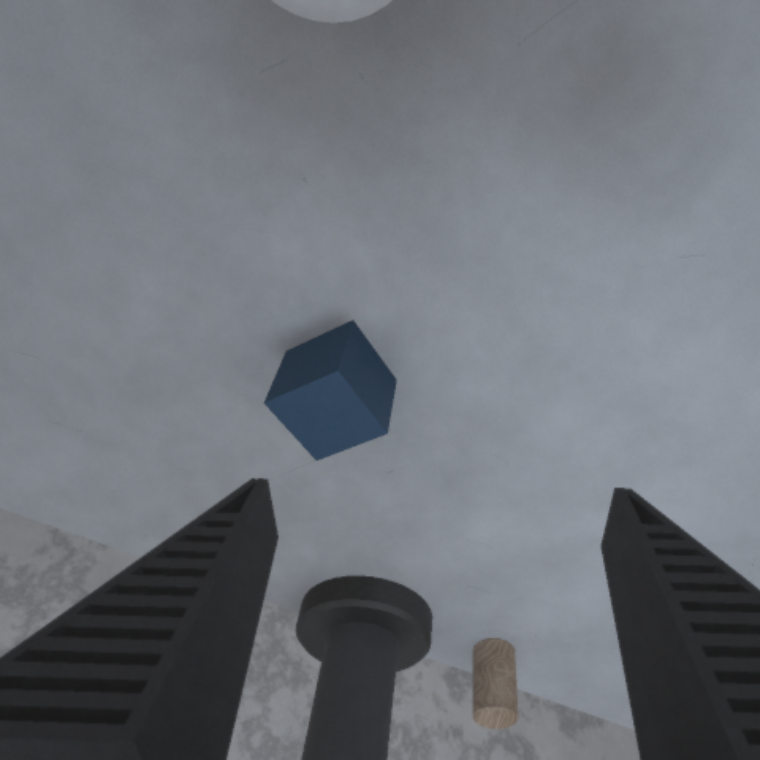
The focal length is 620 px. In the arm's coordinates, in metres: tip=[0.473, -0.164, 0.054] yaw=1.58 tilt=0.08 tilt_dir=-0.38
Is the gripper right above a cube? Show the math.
Cube: at (333, 391)
Going straight down, the gripper lands at: (457, 229)
Error right in the image ≈ -0.049 m
Error up in the image ≈ -0.056 m
Image right, in the arm's axes = (cos(yaw), sin(yaw)) = (cos(1.58), sin(1.58)) = (-0.009, 1.000)
Image up, in the arm's axes = (-sin(yaw), cos(yaw)) = (-1.000, -0.009)
Move = error right × image right + error up × image up = -0.049 × (-0.009, 1.000) + (-0.056) × (-1.000, -0.009) = (0.056, -0.048) m
Goal = tip + move = (0.473, -0.164) + (0.056, -0.048) = (0.529, -0.212) m
Distance to move = √(0.056² + (-0.048)²) = 0.074 m
Lined up (within 0.02 m)? 0.074 ≥ 0.02, so no
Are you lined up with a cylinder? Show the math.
Cylinder: at (494, 684)
Going straight down, the gripper lands at: (457, 229)
Error right in the image ≈ 0.034 m
Error up in the image ≈ -0.300 m
Image right, in the arm's axes = (cos(yaw), sin(yaw)) = (cos(1.58), sin(1.58)) = (-0.009, 1.000)
Image up, in the arm's axes = (-sin(yaw), cos(yaw)) = (-1.000, -0.009)
Move = error right × image right + error up × image up = 0.034 × (-0.009, 1.000) + (-0.300) × (-1.000, -0.009) = (0.300, 0.037) m
Goal = tip + move = (0.473, -0.164) + (0.300, 0.037) = (0.773, -0.127) m
Distance to move = √(0.300² + 0.037²) = 0.302 m
Lined up (within 0.02 m)? 0.302 ≥ 0.02, so no
